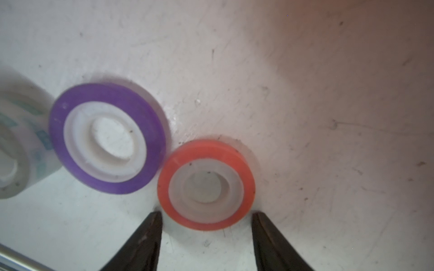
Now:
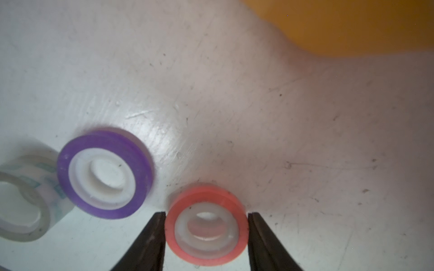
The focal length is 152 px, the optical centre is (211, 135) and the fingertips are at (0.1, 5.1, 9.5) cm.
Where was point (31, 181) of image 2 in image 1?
[5, 118]
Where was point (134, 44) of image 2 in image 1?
out of view
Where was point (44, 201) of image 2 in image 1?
[22, 146]
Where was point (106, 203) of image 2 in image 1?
[105, 173]
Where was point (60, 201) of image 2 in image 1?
[45, 153]
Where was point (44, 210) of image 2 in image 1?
[21, 157]
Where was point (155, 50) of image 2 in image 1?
out of view
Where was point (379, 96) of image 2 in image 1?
out of view
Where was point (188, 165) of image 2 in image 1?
[208, 116]
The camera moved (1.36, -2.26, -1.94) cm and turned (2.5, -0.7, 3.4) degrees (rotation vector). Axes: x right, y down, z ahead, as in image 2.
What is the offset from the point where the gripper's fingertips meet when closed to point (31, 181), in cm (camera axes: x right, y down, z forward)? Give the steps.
Match in image 1: (5, 118)
Lens distortion: small, but non-square pixels can throw off triangulation
Depth by eye ≈ 8.4 cm
Right of the camera ≈ -9.9 cm
Down from the camera ≈ 2.4 cm
From the fingertips = (right, down, depth) − fingertips = (-9.9, 2.4, 8.4) − (0.1, 5.1, 9.5) = (-10.0, -2.7, -1.1) cm
Between the fingers? no
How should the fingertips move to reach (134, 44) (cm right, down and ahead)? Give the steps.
Match in image 1: out of view, so can't triangulate
Depth by eye ≈ 7.6 cm
Right of the camera ≈ -3.8 cm
Down from the camera ≈ -4.3 cm
From the fingertips = (right, down, depth) − fingertips = (-3.8, -4.3, 7.6) − (0.1, 5.1, 9.5) = (-3.9, -9.4, -1.9) cm
Between the fingers? no
